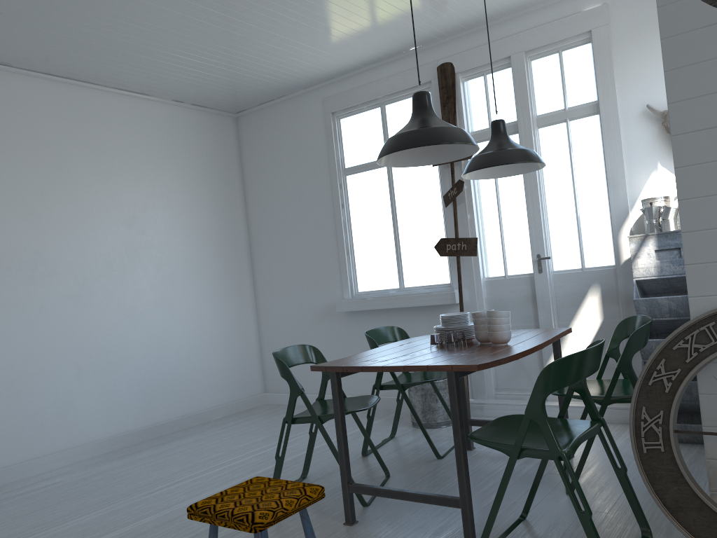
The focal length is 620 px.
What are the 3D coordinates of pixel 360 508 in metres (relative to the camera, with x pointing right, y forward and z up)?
(0.01, 3.84, -1.41)

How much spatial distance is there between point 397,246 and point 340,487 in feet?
9.75

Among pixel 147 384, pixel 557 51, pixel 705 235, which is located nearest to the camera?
pixel 705 235

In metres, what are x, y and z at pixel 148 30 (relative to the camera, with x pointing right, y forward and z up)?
(-1.76, 5.20, 2.09)

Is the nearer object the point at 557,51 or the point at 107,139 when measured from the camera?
the point at 557,51

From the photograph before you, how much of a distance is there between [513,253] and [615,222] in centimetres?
97

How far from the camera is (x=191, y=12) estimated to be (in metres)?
4.96

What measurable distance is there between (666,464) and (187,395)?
208 inches

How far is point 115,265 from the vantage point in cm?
633

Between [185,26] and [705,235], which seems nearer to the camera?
[705,235]

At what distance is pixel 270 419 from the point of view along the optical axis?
678cm

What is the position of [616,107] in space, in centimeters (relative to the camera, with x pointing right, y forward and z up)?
(214, 516, 144)

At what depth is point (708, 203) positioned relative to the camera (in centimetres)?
277

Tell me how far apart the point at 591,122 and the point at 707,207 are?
9.28ft

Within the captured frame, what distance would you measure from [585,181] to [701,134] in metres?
2.70

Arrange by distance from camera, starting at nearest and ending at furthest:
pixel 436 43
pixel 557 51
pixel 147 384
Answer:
pixel 557 51 < pixel 436 43 < pixel 147 384

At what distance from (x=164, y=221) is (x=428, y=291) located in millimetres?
2992

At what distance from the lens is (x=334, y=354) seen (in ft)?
23.4

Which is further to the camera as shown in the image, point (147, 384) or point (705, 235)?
point (147, 384)

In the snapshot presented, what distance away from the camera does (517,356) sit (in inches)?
131

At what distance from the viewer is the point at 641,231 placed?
5.12 m

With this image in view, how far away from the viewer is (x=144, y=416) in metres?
6.44

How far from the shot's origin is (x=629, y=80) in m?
5.10
